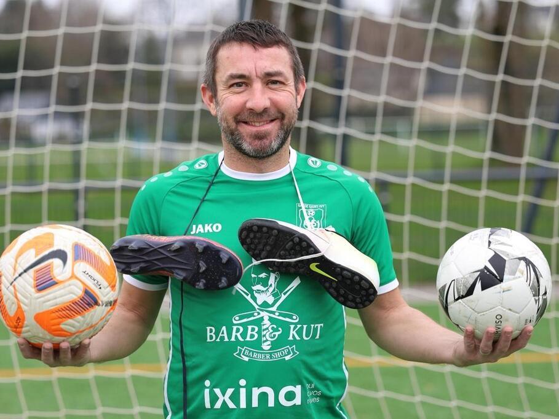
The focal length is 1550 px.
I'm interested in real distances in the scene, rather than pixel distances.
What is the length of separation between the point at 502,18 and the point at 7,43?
12.9 metres

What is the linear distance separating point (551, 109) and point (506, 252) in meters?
43.9

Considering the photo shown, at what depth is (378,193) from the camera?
17.7 meters

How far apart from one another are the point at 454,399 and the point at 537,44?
123 inches

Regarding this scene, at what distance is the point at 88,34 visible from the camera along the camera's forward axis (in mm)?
39640

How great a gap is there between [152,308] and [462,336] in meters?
1.16

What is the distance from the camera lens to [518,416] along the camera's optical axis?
35.0 ft

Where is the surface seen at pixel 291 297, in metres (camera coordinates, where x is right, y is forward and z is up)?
(0.04, 4.93, -0.28)

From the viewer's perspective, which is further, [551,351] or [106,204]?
[106,204]

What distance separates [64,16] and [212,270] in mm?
7966

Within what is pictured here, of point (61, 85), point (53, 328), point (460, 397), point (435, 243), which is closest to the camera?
point (53, 328)

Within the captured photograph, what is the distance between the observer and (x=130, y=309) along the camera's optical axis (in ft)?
17.7

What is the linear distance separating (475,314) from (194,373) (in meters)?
0.92

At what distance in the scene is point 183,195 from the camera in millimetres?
5186

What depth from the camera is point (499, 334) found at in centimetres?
461

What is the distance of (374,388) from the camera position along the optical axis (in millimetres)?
11789

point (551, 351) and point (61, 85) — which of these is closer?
point (551, 351)

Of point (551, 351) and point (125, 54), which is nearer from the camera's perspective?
point (551, 351)

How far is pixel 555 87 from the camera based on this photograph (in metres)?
12.5

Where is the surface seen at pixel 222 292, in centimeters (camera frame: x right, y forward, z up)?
(-18, 493, -26)

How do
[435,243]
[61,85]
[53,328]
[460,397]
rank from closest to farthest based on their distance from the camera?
[53,328] → [460,397] → [435,243] → [61,85]

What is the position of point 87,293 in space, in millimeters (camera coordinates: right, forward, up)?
(-572, 4635, -252)

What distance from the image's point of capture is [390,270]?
210 inches
